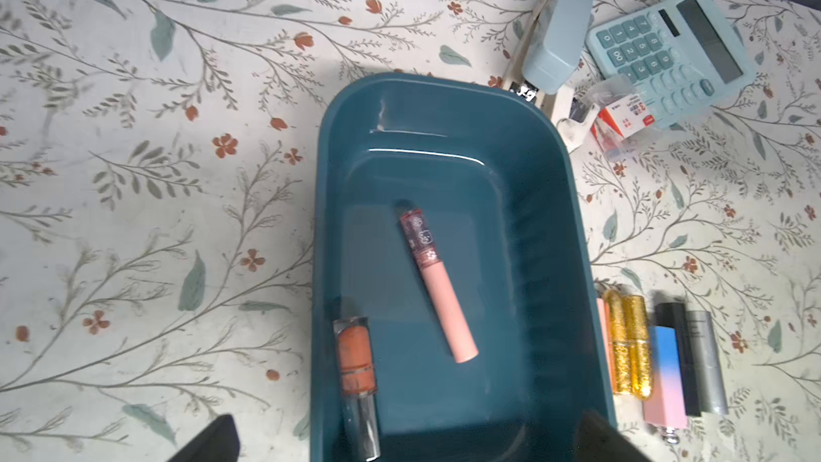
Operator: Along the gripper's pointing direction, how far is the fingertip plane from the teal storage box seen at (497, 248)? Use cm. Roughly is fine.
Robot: 17 centimetres more.
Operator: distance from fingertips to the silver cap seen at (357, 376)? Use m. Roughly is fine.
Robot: Close to 0.11 metres.
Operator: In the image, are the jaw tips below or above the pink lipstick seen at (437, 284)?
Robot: In the image, the jaw tips are below the pink lipstick seen at (437, 284).
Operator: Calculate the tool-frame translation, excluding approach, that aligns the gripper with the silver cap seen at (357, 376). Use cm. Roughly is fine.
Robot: Go 3 centimetres left and 7 centimetres down.
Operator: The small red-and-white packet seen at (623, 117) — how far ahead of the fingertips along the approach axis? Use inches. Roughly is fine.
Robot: 10 inches more.
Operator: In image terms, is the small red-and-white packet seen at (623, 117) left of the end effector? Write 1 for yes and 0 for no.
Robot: 0
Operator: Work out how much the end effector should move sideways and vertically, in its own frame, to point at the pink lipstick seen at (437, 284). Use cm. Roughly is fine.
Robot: Move 2 centimetres right and 4 centimetres down.
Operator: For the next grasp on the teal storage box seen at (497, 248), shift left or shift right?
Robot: Right!
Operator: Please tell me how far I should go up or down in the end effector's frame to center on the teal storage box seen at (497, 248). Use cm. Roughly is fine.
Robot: Move 4 centimetres down.
